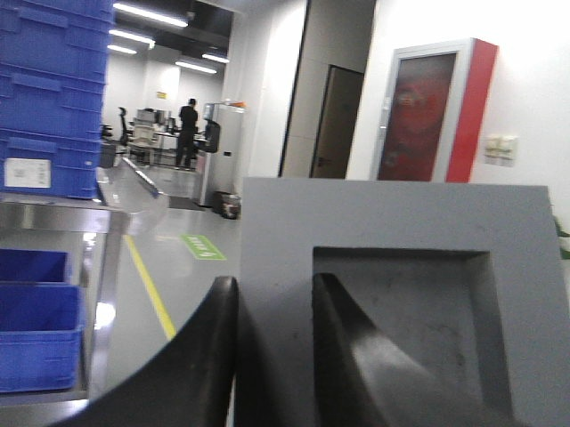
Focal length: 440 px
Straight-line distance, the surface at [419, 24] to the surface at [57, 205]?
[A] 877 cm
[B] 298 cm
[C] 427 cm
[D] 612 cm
B
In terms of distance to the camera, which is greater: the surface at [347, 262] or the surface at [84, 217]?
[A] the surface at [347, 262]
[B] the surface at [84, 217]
B
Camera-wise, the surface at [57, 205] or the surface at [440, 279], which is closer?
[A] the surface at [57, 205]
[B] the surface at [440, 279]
B
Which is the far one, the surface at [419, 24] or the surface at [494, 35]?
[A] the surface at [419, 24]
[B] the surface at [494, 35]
A
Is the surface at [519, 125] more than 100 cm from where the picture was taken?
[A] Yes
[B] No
A
